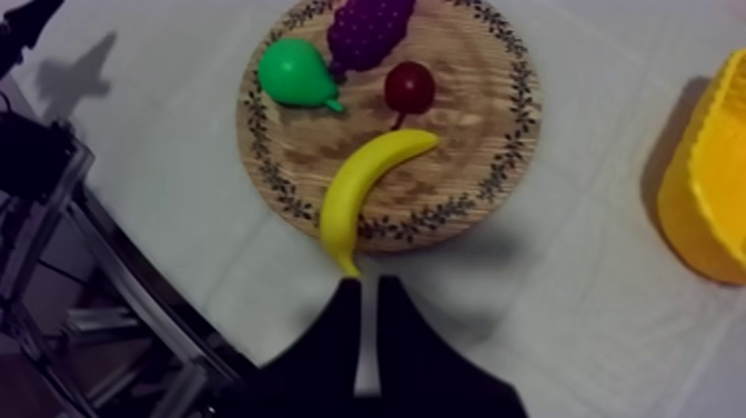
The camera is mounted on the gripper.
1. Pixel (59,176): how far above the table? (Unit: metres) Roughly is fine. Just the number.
0.03
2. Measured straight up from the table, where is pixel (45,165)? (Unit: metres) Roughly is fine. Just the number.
0.06
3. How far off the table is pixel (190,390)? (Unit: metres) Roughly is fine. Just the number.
0.03
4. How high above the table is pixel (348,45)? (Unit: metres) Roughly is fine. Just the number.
0.05
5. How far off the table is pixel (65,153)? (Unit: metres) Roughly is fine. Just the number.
0.03
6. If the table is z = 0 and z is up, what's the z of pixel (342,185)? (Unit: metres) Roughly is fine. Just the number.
0.04
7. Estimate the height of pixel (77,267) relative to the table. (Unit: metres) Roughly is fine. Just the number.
0.00
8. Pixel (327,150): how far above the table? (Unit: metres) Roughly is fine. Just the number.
0.00
